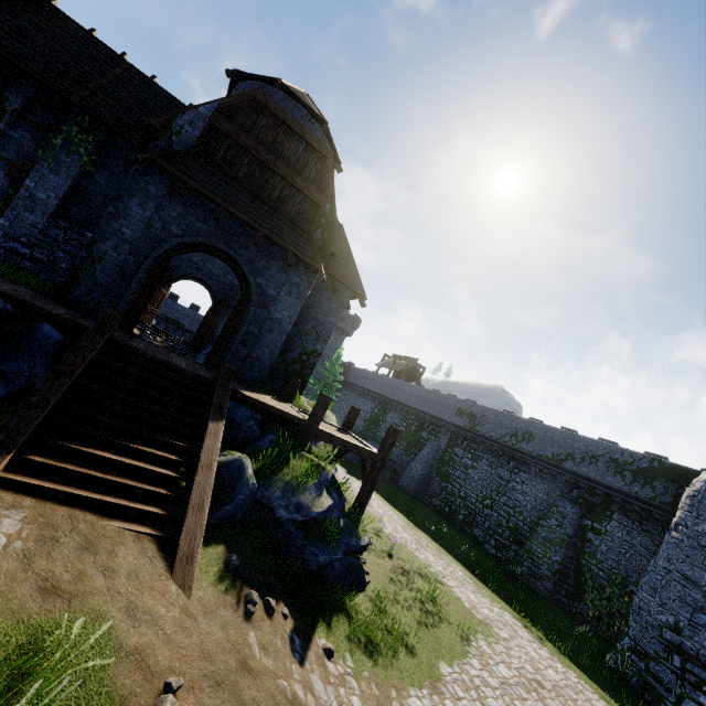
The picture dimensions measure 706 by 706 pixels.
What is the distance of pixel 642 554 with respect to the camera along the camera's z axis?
64.2 feet

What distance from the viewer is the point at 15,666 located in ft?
10.7

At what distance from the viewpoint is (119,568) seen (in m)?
4.81

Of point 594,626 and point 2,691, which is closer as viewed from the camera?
point 2,691

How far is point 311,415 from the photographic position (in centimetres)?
1098

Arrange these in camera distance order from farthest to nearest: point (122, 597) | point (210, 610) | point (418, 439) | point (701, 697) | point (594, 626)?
1. point (418, 439)
2. point (594, 626)
3. point (701, 697)
4. point (210, 610)
5. point (122, 597)

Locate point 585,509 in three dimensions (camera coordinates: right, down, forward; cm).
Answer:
(1490, 1002, 2266)

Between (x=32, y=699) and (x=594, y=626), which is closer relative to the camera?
(x=32, y=699)

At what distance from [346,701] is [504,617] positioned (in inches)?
437

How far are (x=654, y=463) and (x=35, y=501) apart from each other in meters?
27.3

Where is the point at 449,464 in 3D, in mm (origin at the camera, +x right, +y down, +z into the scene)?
(8947, 10378, 32719)

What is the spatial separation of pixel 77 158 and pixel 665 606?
28800 millimetres

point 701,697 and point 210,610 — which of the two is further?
point 701,697

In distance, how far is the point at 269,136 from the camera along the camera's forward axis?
39.4ft

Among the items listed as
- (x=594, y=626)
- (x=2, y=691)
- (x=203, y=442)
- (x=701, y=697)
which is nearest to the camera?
(x=2, y=691)

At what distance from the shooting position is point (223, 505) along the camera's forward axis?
23.5 ft

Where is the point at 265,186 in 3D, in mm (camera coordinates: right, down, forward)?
(-3014, -5706, 12133)

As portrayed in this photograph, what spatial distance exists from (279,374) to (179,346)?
341 inches

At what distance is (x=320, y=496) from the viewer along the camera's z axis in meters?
9.07

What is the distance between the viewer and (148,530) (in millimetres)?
5715

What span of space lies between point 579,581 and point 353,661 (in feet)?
66.4

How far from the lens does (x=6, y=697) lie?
2930 millimetres

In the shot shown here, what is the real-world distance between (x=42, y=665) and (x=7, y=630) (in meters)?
0.57
